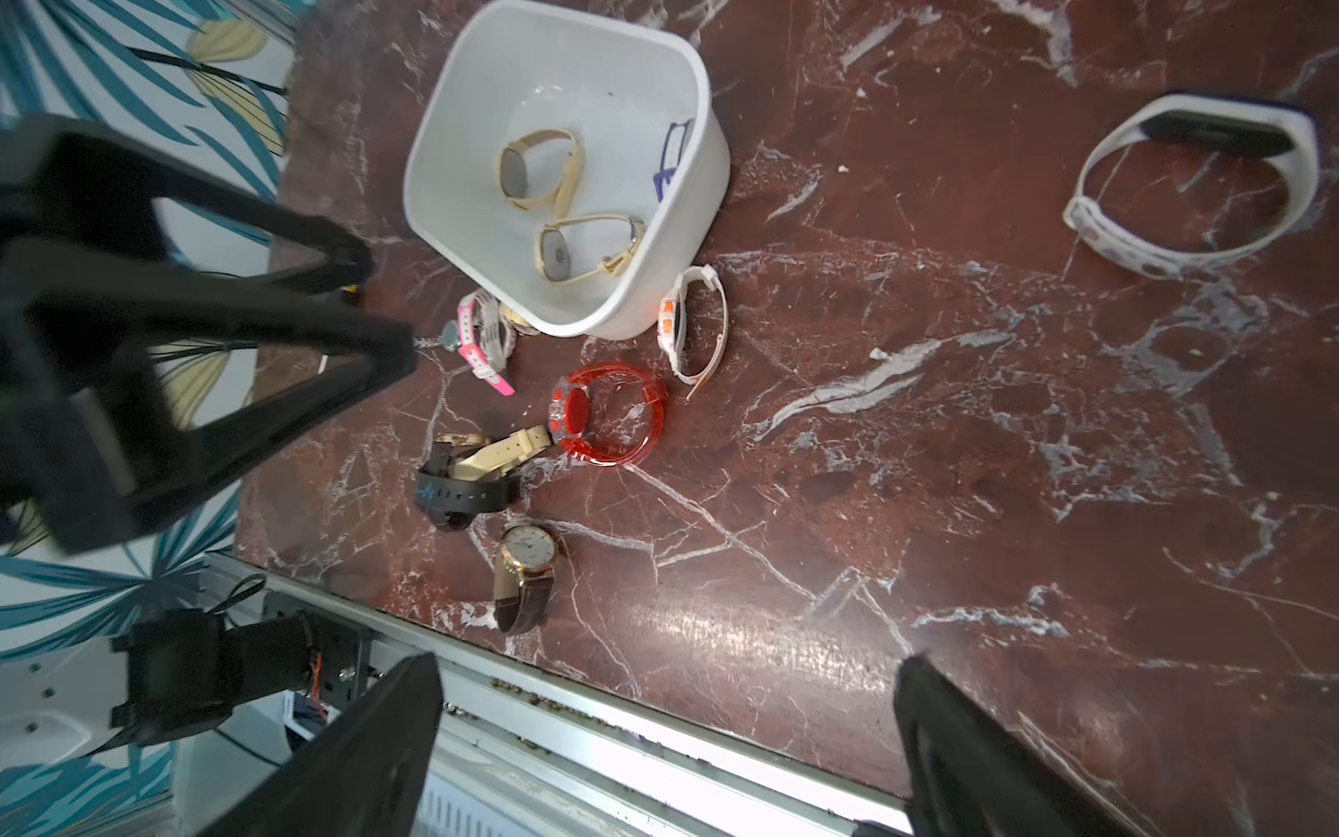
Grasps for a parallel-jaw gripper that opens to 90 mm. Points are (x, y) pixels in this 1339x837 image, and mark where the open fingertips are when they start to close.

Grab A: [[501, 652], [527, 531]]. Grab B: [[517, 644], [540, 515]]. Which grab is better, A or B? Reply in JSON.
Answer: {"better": "B", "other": "finger_hits_object"}

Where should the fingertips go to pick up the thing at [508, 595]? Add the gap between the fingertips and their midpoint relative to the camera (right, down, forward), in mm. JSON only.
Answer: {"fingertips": [[513, 640], [546, 520]], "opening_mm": 85, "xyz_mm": [-91, 112, 335]}

